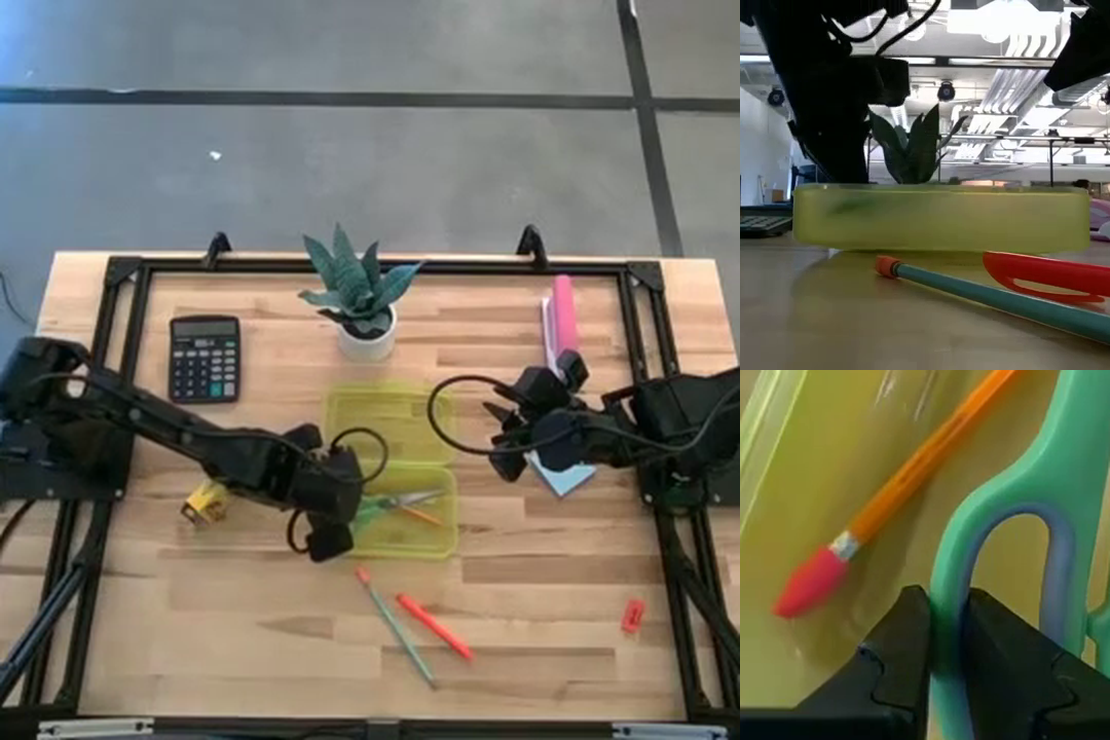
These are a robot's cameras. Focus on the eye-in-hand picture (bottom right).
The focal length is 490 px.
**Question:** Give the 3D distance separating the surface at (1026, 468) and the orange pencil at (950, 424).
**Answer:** Roughly 5.2 cm.

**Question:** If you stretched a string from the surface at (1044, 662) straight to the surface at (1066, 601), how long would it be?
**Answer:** Roughly 3.3 cm.

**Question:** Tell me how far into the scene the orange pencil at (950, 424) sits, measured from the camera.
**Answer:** Roughly 14.1 cm.

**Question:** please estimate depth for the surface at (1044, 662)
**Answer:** Roughly 7.2 cm.

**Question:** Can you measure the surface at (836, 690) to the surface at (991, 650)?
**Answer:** Roughly 2.7 cm.

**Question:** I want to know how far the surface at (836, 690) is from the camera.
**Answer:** Roughly 6.3 cm.

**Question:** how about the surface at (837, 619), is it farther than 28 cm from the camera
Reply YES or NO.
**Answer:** NO.

